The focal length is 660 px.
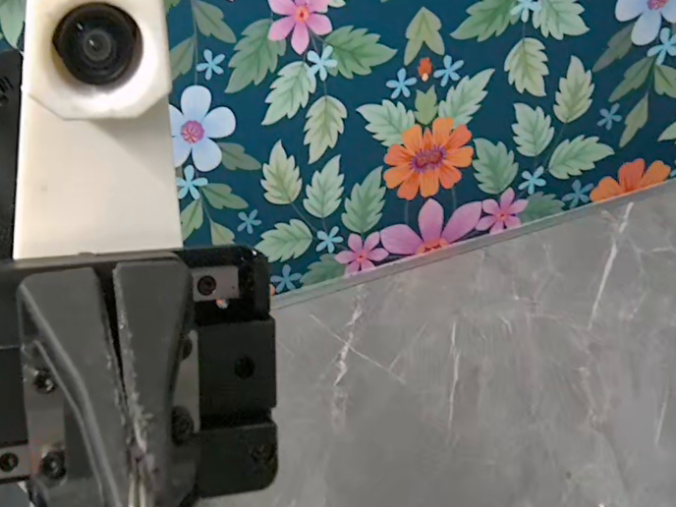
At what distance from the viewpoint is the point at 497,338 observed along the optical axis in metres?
0.659

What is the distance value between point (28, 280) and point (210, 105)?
54.2cm

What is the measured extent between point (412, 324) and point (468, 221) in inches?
8.32

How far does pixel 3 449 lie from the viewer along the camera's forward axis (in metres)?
0.176

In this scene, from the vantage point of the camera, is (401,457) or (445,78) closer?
(401,457)

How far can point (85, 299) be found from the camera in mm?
153

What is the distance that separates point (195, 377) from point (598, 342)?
21.23 inches

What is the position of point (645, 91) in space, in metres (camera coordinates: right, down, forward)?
(0.331, -0.170, 0.837)

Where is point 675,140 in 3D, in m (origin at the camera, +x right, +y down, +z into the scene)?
(0.384, -0.125, 0.887)

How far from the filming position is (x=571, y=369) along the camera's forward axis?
0.624m

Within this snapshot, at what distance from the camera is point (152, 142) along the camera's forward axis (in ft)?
0.620

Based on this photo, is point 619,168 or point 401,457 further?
point 619,168

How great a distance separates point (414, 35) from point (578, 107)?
0.224 m

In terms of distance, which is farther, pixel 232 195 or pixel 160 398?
pixel 232 195

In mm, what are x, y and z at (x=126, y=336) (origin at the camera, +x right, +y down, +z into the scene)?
(-49, 18, 146)

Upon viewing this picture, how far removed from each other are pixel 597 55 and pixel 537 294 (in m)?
0.268

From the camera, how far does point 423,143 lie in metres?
0.780

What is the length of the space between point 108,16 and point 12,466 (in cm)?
12.3

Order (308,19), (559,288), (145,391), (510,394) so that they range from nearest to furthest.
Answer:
(145,391)
(510,394)
(308,19)
(559,288)

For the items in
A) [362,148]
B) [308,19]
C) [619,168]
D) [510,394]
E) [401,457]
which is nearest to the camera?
[401,457]

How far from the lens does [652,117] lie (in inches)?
33.89

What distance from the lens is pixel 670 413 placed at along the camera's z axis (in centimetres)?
58.1

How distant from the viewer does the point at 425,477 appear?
1.794 feet
